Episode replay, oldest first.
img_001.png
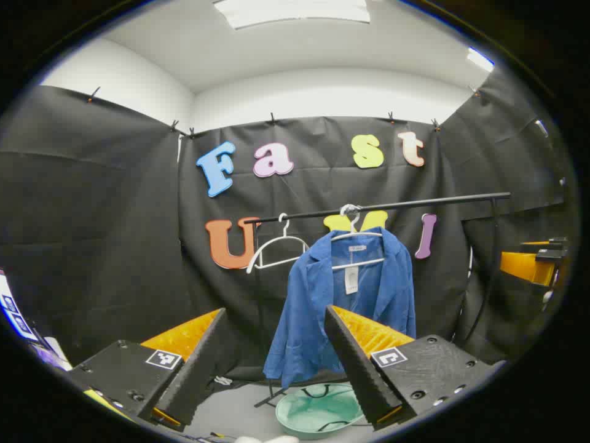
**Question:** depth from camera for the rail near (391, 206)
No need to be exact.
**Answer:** 17 inches

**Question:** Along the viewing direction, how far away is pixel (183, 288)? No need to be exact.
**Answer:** 33 inches

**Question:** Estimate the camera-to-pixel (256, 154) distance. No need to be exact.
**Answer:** 38 inches

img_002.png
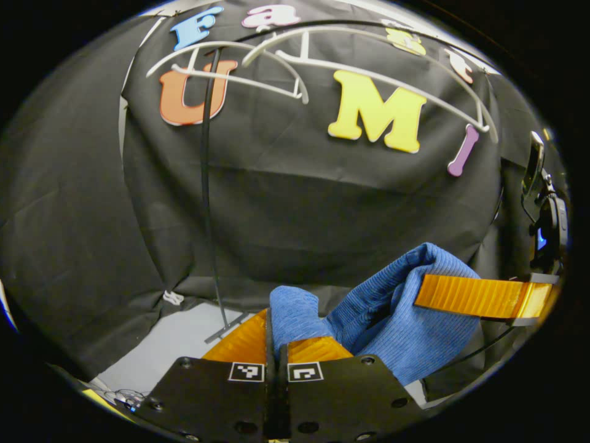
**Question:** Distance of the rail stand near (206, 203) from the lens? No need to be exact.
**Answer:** 19 inches

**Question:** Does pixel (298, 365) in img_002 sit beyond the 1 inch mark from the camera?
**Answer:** yes

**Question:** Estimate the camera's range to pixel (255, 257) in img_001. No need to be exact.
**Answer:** 20 inches

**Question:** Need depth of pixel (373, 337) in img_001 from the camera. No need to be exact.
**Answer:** 4 inches

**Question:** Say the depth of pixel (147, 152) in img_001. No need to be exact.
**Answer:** 29 inches

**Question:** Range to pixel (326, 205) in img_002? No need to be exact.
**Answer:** 26 inches

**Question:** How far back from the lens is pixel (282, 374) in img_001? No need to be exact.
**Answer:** 17 inches

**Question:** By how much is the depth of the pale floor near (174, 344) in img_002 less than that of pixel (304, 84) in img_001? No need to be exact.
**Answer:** 28 inches

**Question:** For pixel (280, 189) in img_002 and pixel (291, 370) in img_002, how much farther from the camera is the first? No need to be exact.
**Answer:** 22 inches

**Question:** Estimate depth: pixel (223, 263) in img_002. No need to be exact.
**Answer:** 31 inches

